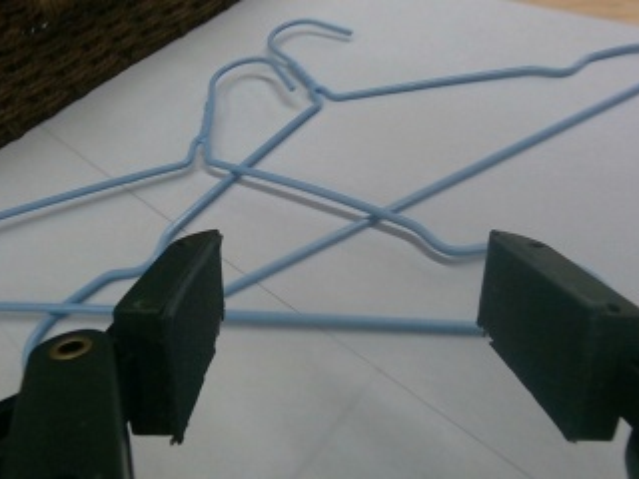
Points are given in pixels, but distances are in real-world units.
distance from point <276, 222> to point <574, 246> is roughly 14.0cm
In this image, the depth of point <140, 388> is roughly 7.1cm.
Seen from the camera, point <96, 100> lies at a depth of 31.4cm.
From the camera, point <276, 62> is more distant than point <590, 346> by 24.6cm.
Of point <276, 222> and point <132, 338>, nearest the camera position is point <132, 338>.
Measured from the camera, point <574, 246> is 19.6cm away.
